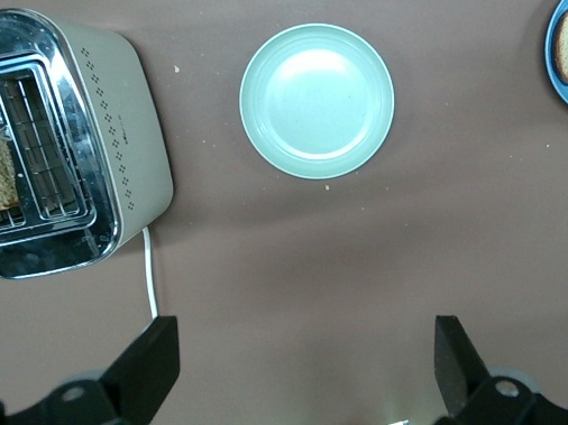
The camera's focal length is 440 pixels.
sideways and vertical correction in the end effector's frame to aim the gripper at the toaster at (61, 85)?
Left by 0.239 meters, then up by 0.110 meters

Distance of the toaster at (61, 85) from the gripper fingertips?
About 0.354 meters

